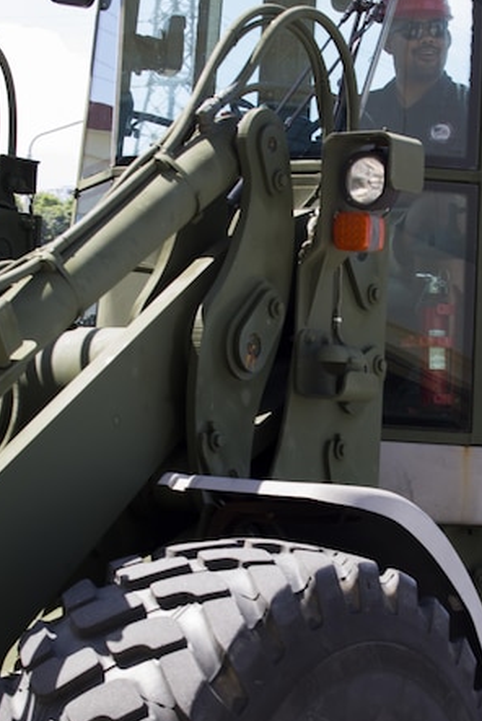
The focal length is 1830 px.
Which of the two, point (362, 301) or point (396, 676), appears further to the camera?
point (362, 301)

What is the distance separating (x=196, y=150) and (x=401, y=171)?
0.49 m

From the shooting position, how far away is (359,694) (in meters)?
3.70

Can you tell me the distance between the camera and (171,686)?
3.25 m

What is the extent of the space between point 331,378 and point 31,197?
179 cm

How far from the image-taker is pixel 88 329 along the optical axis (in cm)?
437

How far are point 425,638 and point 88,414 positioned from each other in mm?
872

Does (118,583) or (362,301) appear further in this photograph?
(362,301)

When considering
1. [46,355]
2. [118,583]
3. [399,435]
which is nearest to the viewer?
[118,583]

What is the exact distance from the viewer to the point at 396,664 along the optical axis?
12.5ft

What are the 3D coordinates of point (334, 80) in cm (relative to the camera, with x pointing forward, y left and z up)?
(505, -26, 77)

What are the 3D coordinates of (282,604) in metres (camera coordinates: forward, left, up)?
(3.52, -0.08, -0.47)

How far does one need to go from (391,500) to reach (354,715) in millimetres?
536

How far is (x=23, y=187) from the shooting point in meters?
5.73

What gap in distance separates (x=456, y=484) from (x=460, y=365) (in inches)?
13.4

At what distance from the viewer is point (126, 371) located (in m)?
4.03

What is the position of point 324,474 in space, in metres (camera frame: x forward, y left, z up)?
(4.53, -0.21, -0.28)

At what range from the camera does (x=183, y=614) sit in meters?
3.39

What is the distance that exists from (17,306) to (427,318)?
166 cm

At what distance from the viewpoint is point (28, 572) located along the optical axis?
3.75 m

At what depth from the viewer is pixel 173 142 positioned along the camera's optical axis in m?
4.39

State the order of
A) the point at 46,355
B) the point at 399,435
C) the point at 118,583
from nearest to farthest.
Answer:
the point at 118,583 → the point at 46,355 → the point at 399,435
